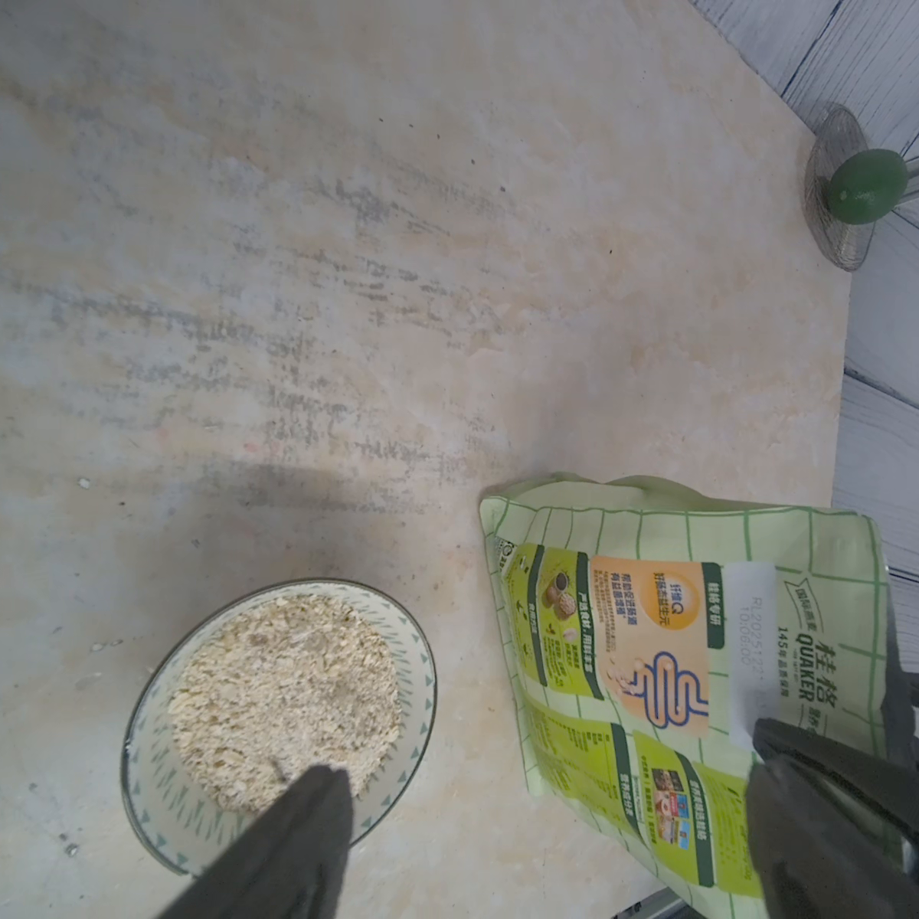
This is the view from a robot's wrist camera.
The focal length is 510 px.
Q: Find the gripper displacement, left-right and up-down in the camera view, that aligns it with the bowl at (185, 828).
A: 13.2 centimeters to the left, 10.8 centimeters down
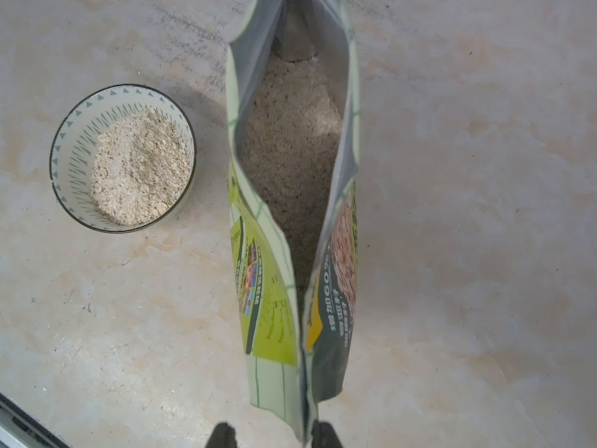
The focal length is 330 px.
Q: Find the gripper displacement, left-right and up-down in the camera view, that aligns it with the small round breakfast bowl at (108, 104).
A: 14.5 centimeters to the left, 5.7 centimeters up
